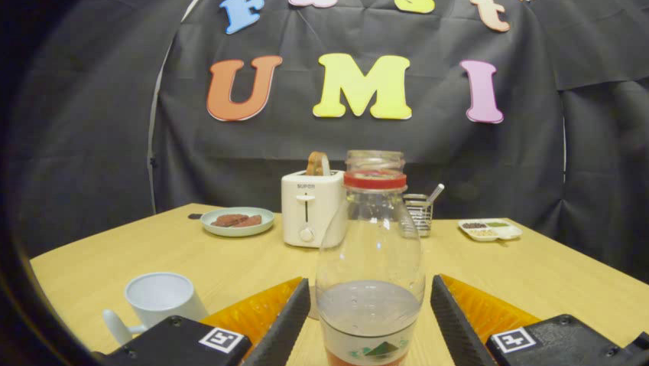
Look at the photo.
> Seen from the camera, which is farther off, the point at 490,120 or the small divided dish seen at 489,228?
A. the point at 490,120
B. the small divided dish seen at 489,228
A.
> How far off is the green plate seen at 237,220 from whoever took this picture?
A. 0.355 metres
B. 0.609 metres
B.
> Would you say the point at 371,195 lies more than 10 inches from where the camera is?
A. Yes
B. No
B.
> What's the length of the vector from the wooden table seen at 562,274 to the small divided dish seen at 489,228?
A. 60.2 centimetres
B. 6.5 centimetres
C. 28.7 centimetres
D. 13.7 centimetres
C.
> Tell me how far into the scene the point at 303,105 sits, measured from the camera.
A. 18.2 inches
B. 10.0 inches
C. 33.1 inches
C.
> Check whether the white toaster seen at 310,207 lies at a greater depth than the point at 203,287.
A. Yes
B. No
A.
